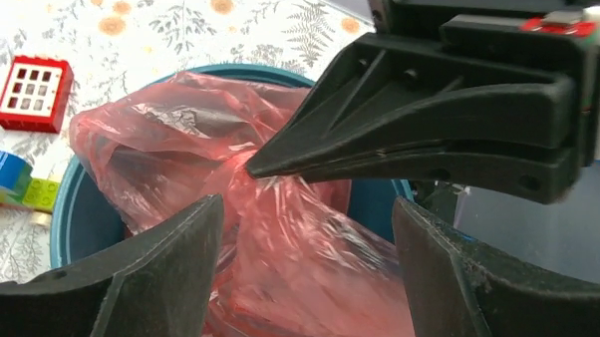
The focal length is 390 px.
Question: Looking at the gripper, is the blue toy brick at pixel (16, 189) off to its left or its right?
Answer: left

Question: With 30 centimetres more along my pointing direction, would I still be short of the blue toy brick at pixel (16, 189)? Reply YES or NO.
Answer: NO

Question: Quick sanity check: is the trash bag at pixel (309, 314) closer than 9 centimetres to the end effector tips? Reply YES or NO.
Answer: YES

